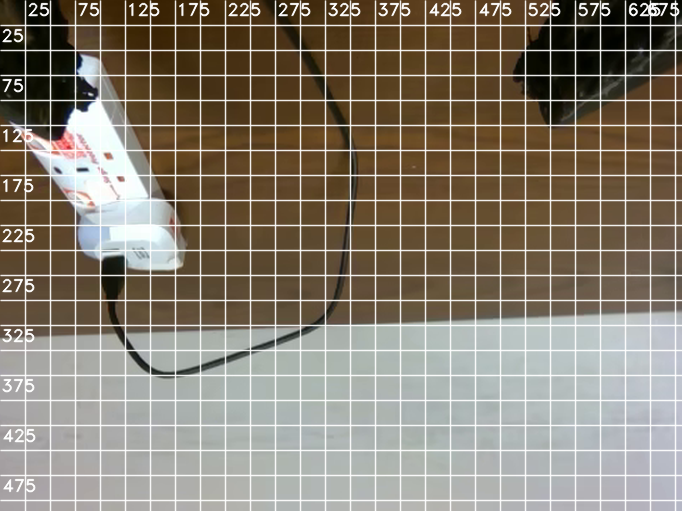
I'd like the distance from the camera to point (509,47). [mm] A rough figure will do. 281
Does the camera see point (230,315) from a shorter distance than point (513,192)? Nope
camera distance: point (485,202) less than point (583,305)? Yep
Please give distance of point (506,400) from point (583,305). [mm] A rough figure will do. 167
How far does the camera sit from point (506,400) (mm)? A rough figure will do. 588
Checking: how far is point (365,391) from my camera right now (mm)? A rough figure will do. 586
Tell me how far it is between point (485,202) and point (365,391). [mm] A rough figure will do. 294
